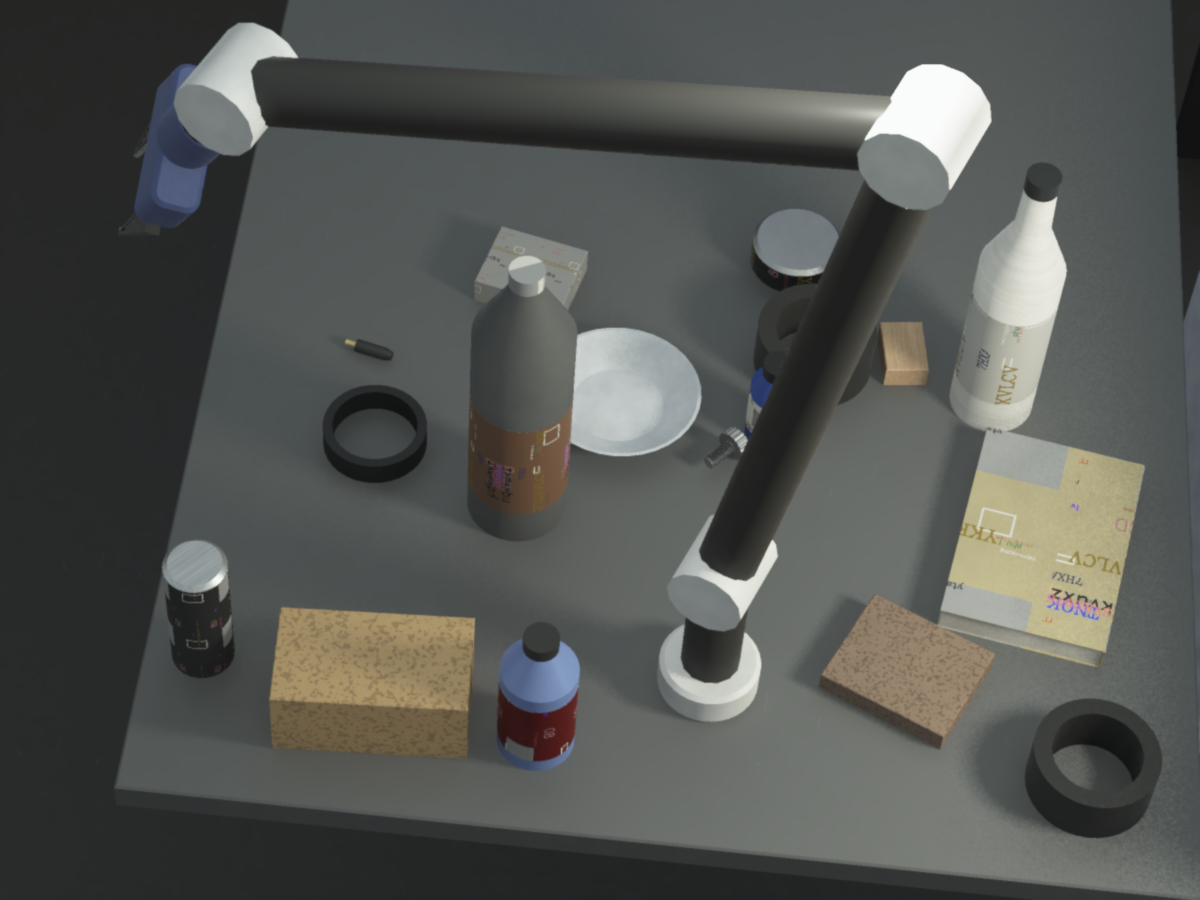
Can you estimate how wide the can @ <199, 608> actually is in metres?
0.05 metres
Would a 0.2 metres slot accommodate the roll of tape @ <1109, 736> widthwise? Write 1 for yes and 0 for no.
1
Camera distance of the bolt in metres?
2.72 metres
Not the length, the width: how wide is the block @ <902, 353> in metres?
0.04 metres
